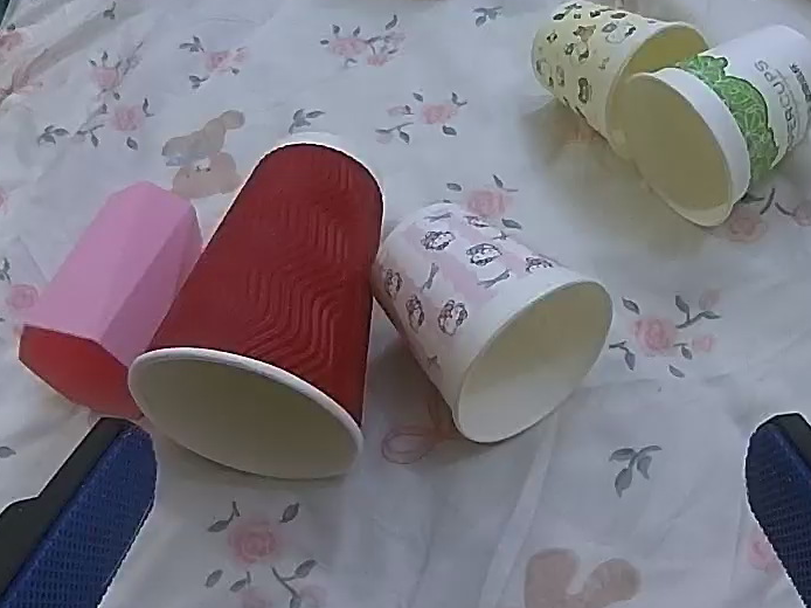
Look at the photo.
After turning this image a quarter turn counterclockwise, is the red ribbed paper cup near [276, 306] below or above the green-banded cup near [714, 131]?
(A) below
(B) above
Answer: A
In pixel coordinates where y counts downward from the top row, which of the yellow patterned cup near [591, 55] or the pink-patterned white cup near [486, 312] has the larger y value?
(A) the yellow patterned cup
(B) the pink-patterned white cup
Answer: B
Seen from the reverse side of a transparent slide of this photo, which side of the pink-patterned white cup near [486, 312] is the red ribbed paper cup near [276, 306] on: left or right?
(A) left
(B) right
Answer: B
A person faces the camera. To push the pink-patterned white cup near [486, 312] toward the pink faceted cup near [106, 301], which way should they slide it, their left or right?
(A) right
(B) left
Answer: A
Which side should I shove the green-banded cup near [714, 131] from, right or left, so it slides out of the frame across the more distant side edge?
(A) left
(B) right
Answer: B
